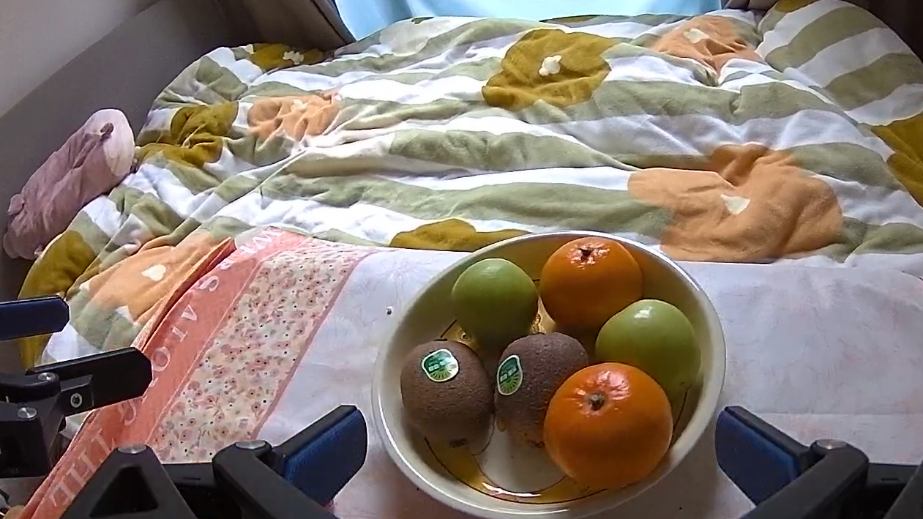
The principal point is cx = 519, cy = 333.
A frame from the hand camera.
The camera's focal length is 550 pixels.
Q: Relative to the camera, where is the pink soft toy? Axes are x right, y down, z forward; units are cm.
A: (-94.4, -26.8, 86.8)
